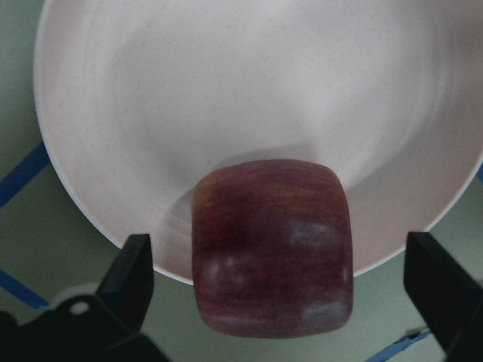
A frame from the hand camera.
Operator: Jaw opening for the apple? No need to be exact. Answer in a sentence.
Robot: The width of the apple is 6 cm.
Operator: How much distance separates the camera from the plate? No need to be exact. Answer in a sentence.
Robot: In this image, the depth of the plate is roughly 19 cm.
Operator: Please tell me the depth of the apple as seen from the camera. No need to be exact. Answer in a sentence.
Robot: The apple sits 15 cm from the camera.
